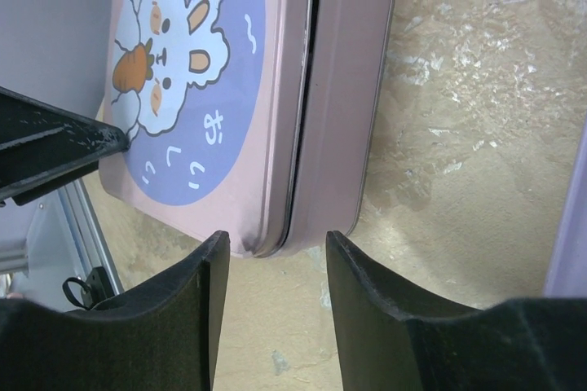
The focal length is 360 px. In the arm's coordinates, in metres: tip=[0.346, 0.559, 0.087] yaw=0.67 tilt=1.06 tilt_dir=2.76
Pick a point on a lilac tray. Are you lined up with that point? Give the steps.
Lilac tray: at (585, 260)
Where the gripper would land if it went straight down: (282, 236)
Gap right in the picture ≈ 0.099 m
Gap up in the picture ≈ -0.006 m
Picture right, in the arm's axes = (cos(yaw), sin(yaw)) = (cos(0.67), sin(0.67)) = (0.784, 0.621)
Picture up, in the arm's axes = (-sin(yaw), cos(yaw)) = (-0.621, 0.784)
Move = gap right · picture right + gap up · picture up = 0.099 · (0.784, 0.621) + (-0.006) · (-0.621, 0.784) = (0.081, 0.057) m
New position = tip + move = (0.346, 0.559) + (0.081, 0.057) = (0.427, 0.616) m
Distance to move = √(0.081² + 0.057²) = 0.099 m
Lined up (within 0.02 m)? 0.099 ≥ 0.02, so no
